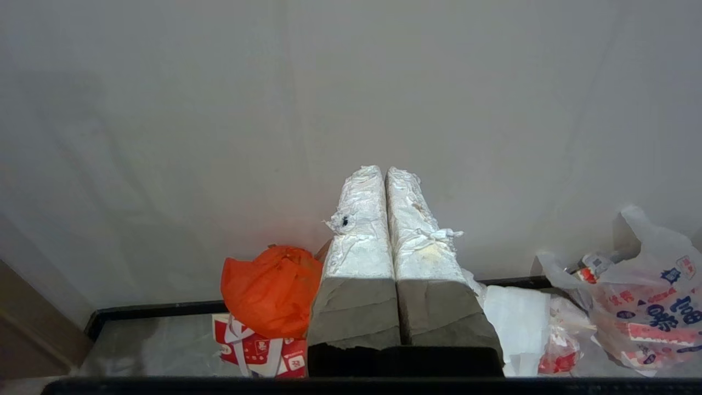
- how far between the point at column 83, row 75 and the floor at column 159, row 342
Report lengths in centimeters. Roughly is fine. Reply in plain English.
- The real-world distance between the point at column 83, row 75 and the floor at column 159, row 342 is approximately 69 cm.
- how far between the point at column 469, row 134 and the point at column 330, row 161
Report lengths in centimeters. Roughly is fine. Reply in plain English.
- The real-world distance between the point at column 469, row 134 and the point at column 330, row 161 is approximately 27 cm.
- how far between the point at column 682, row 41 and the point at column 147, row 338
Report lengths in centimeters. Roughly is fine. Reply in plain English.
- The real-world distance between the point at column 682, row 41 and the point at column 147, row 338 is approximately 130 cm.
